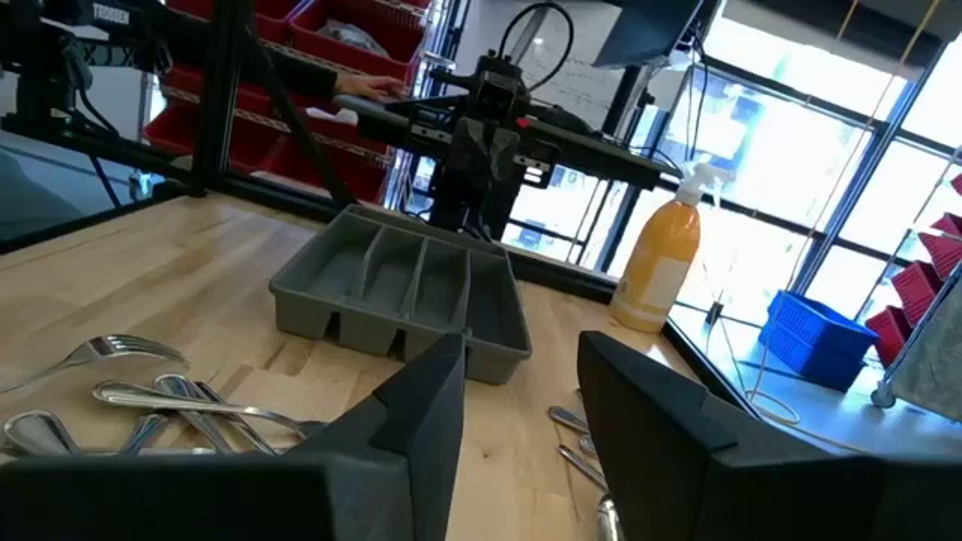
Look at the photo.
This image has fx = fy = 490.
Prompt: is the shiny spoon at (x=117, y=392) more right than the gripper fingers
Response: No

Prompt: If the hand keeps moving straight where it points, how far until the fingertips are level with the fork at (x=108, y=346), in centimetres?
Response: 20.4cm

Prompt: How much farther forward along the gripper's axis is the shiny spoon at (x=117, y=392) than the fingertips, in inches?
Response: 6.5in

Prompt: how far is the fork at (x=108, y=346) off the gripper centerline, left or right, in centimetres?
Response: Left 27.4cm

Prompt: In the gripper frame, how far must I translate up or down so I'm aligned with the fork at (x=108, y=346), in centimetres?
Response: Down 11.2cm

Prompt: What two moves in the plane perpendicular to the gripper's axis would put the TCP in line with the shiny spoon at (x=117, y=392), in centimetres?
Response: Left 24.3cm and down 12.4cm

